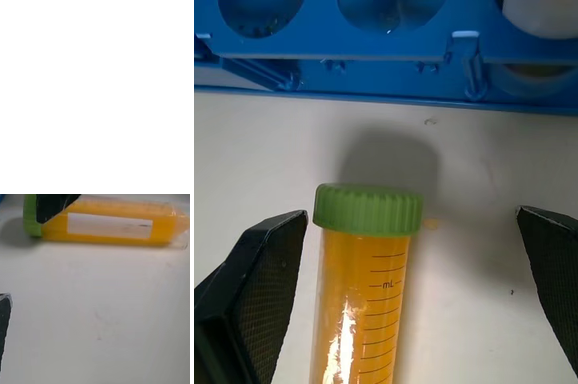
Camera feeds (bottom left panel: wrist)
Figure out the depth difference between pixel <161, 287> and the closer pixel <101, 332> 2.7 cm
How far is pixel <87, 255> located from pixel <61, 246>? 2.0 cm
What's the difference between how far pixel <61, 246> is and how far pixel <163, 339> is from the camera? 5.2 cm
How far are pixel <157, 219> and pixel <163, 339> from each other? 9.1 cm
Taking depth into account, what's the distance between pixel <79, 369> and pixel <161, 287>? 7.5 cm
